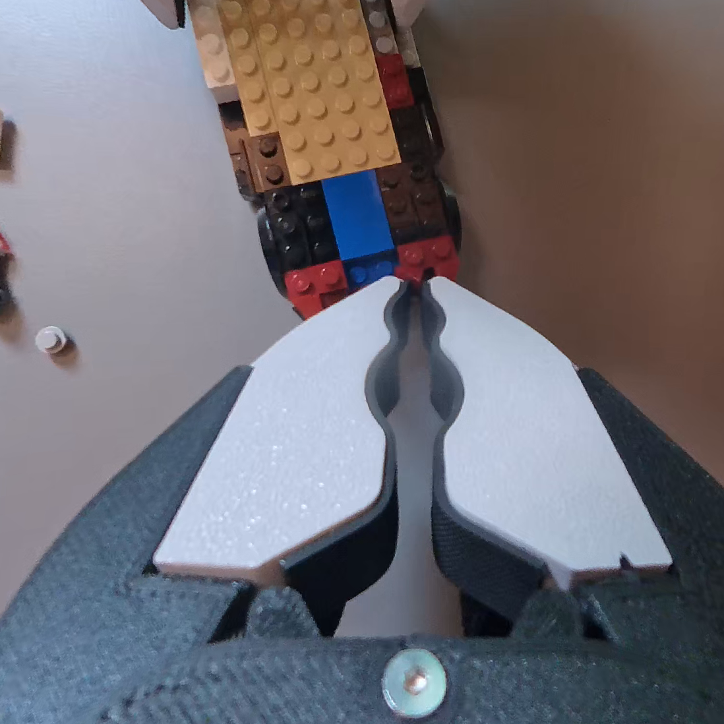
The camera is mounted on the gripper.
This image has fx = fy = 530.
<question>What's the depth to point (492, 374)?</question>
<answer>Estimated at 0.093 m.</answer>
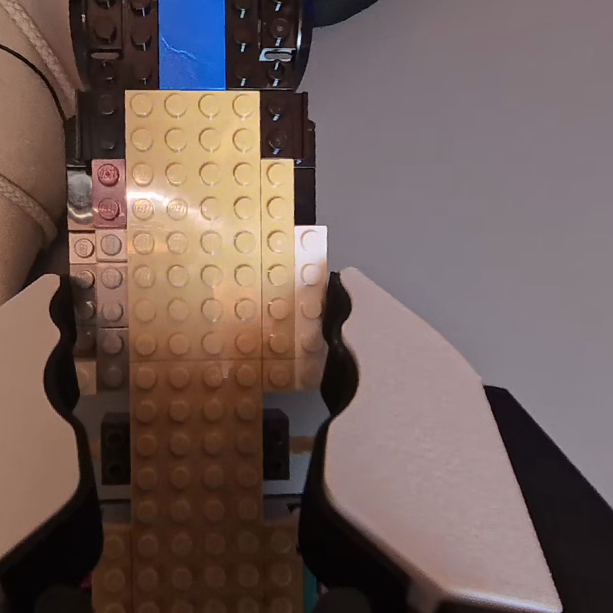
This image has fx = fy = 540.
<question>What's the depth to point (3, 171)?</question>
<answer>Estimated at 0.223 m.</answer>
